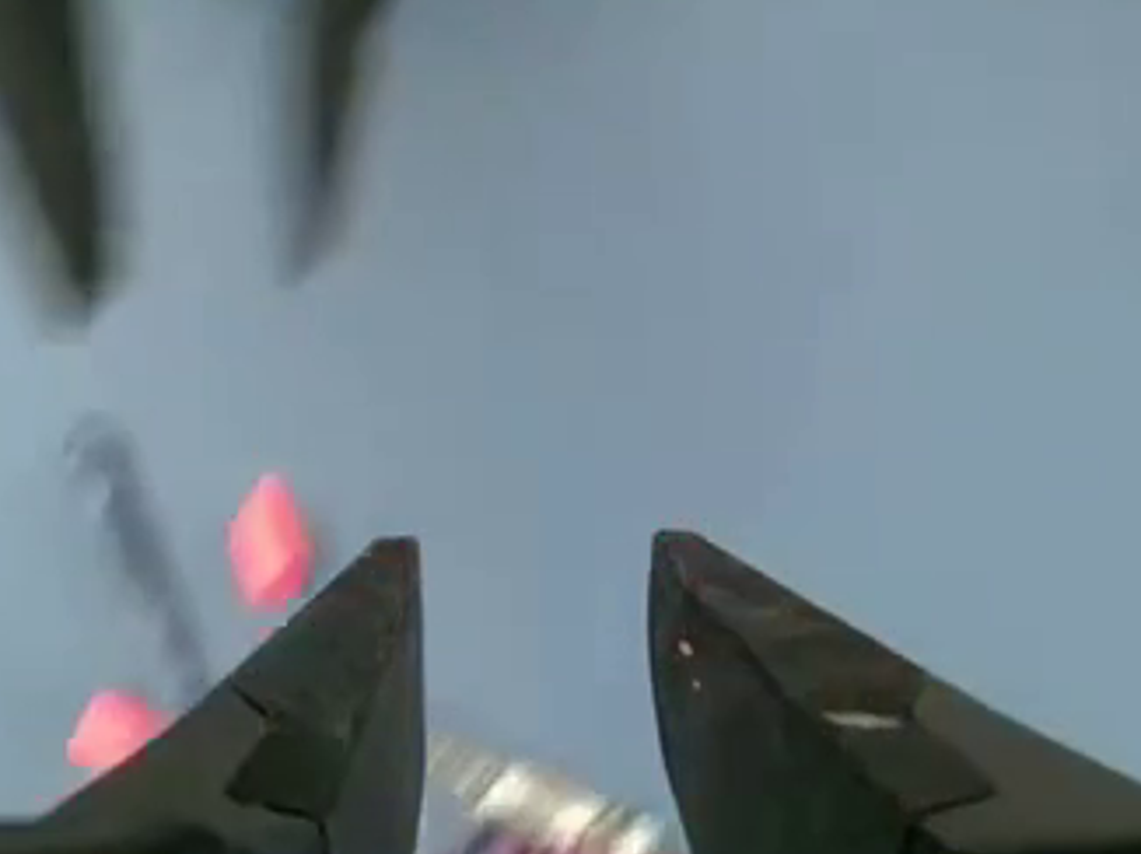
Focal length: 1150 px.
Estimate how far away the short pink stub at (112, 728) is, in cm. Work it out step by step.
True size ≈ 1.9 cm
Edge pixels: (76, 765), (140, 701)
Size in the image = √((140 - 76)² + (765 - 701)²) = 91 px
Distance = focal length · true size / size in the image = 1150 · 1.9 / 91 = 24.0 cm
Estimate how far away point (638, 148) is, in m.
0.254
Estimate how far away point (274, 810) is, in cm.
6.0
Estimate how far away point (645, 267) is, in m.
0.247
